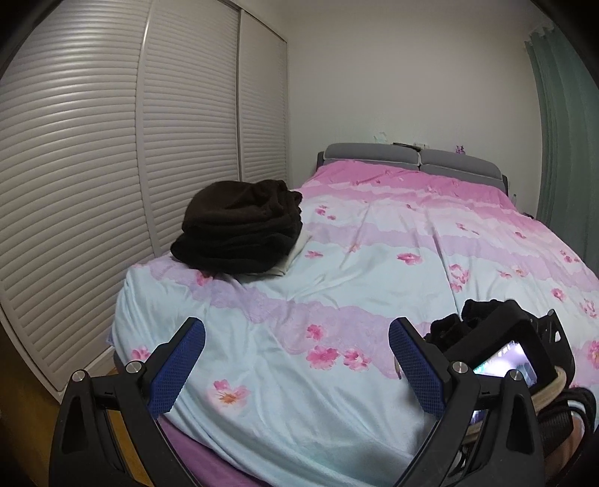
Q1. checking depth order, the surface at (151, 227) or the surface at (146, 285) nearer the camera?
A1. the surface at (146, 285)

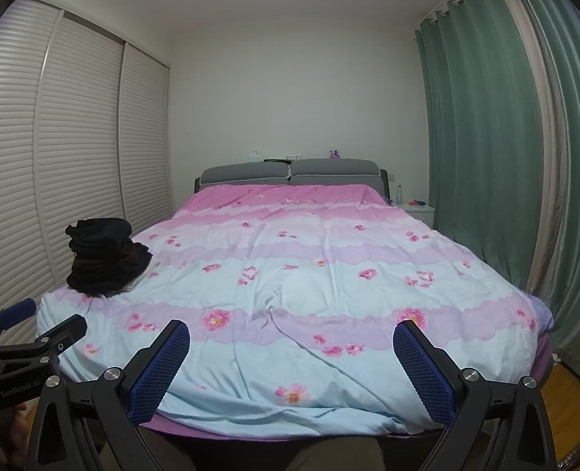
Q2. checking depth order, the surface at (136, 191) or the surface at (316, 273) nearer the camera?
A2. the surface at (316, 273)

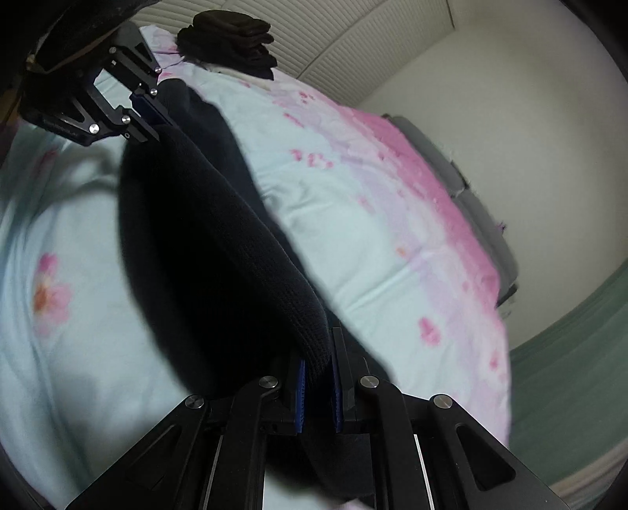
Q3. checking depth order, the surface at (493, 140) or the surface at (175, 422) nearer the camera?
A3. the surface at (175, 422)

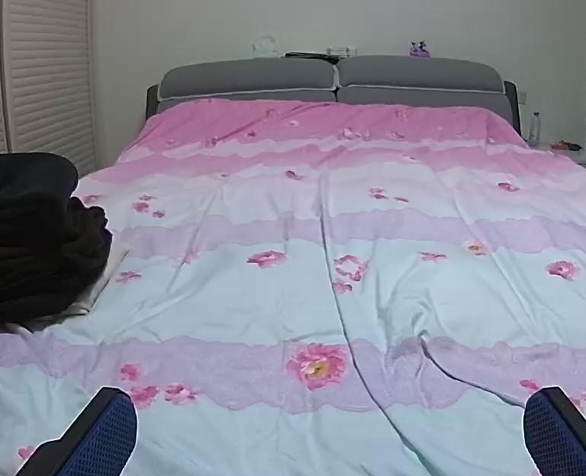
Q4. checking depth order, the surface at (189, 268) or the surface at (114, 158) nearer the camera?
A4. the surface at (189, 268)

